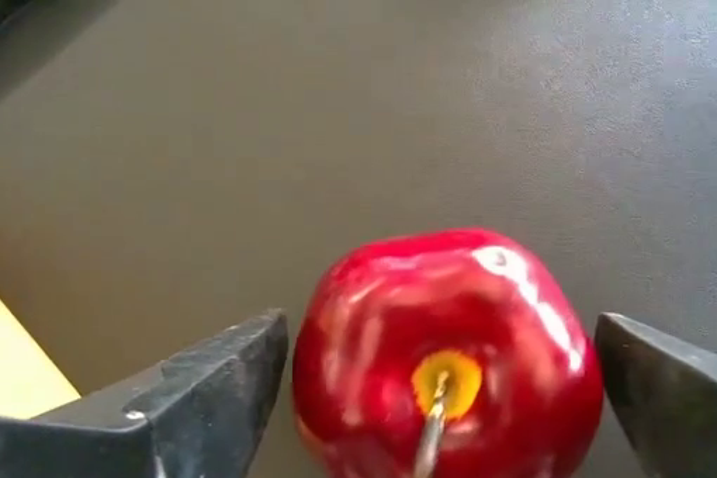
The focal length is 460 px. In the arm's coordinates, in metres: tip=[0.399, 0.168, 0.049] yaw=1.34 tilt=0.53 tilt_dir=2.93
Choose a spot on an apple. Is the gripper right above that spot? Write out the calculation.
Apple: pixel (446, 369)
Going straight down, the gripper lands at: (439, 337)
Offset right in the picture ≈ -0.001 m
Offset up in the picture ≈ -0.006 m
Picture right, in the arm's axes = (cos(yaw), sin(yaw)) = (cos(1.34), sin(1.34)) = (0.229, 0.973)
Picture up, in the arm's axes = (-sin(yaw), cos(yaw)) = (-0.973, 0.229)
Move = offset right × picture right + offset up × picture up = -0.001 × (0.229, 0.973) + (-0.006) × (-0.973, 0.229) = (0.006, -0.002) m
Target = tip + move = (0.399, 0.168) + (0.006, -0.002) = (0.405, 0.166) m
Distance to move = √(0.006² + (-0.002)²) = 0.006 m
Lined up (within 0.02 m)? 0.006 < 0.02, so yes
